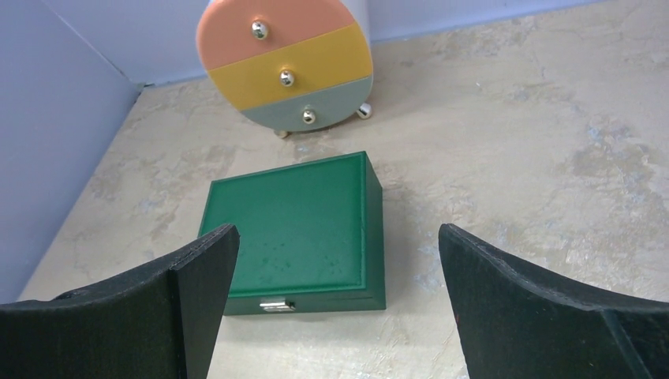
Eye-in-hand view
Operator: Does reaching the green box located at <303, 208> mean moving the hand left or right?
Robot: left
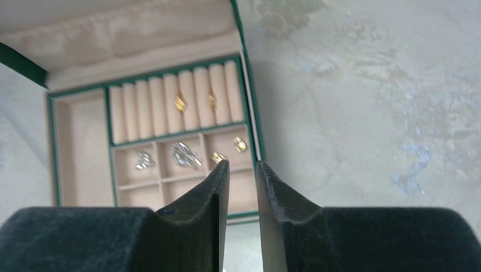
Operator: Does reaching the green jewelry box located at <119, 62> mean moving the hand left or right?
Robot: left
